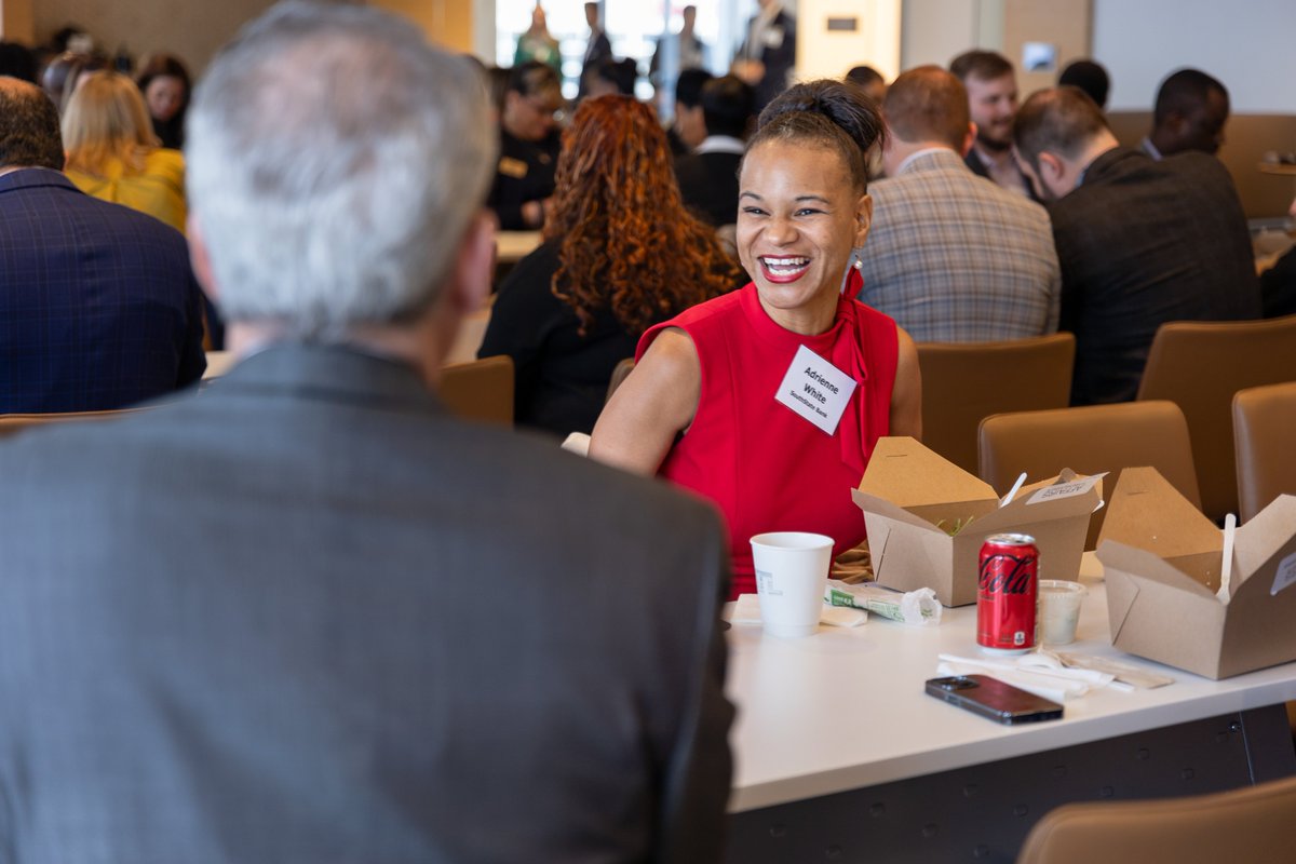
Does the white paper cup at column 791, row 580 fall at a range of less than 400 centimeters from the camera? yes
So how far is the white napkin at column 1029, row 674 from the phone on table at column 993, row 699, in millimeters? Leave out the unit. 101
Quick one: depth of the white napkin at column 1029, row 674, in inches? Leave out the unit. 89.9
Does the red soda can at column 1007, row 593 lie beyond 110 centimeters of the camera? yes
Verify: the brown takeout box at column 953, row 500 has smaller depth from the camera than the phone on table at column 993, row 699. no
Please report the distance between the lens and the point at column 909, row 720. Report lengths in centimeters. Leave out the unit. 216.2
